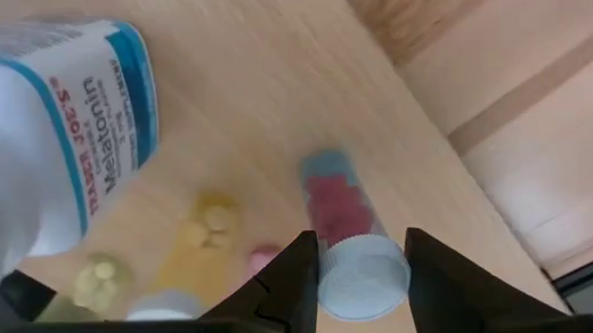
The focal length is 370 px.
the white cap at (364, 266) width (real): 0.023 m
